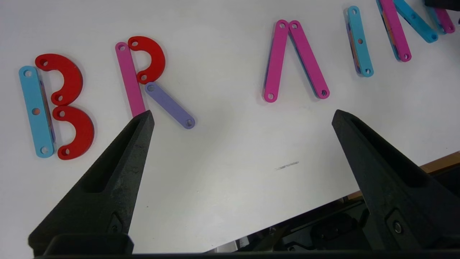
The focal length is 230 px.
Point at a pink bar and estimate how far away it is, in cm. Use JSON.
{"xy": [302, 45], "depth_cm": 35.9}
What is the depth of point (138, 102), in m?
0.319
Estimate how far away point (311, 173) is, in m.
0.349
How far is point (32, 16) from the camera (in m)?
0.316
